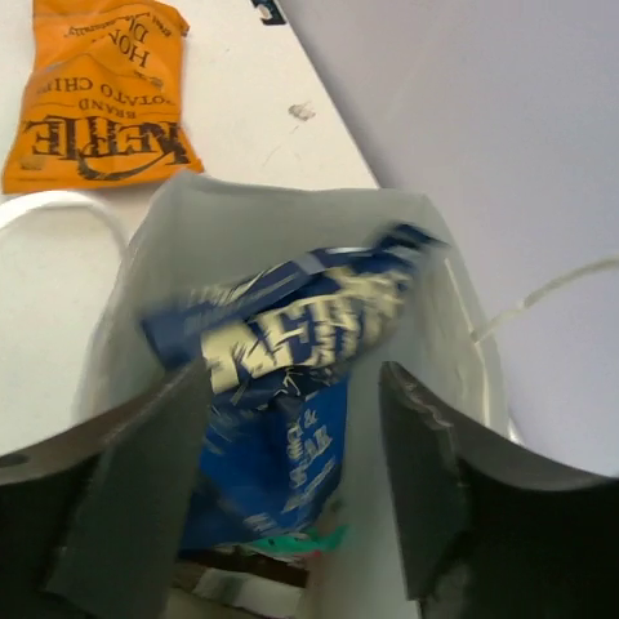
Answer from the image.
<question>Looking at this frame, how far are the fingertips from the orange chip bag @ (101, 97)? Reply in plain English.</question>
<answer>Distance from the fingertips to the orange chip bag @ (101, 97): 44.4 cm.</answer>
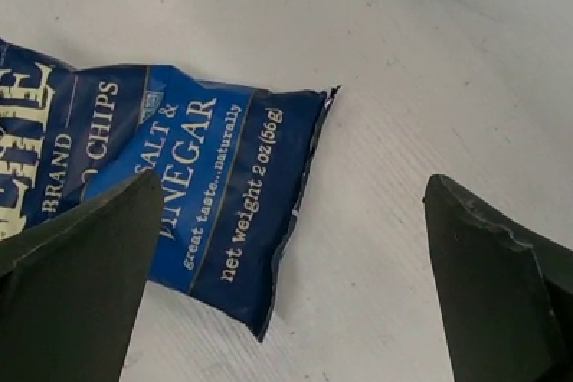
<question>Looking at this frame, how far are the fingertips from the blue chip bag @ (48, 134)? Reply in plain English.</question>
<answer>Distance from the fingertips to the blue chip bag @ (48, 134): 19.5 cm.</answer>
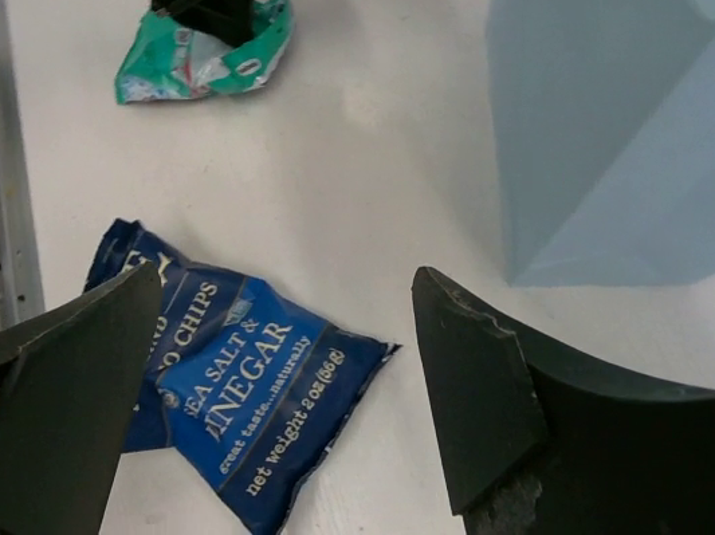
<question>Looking at this frame, how far are the fingertips from the blue chip bag @ (258, 381)? Reply in plain English.</question>
<answer>Distance from the fingertips to the blue chip bag @ (258, 381): 17.8 cm.</answer>
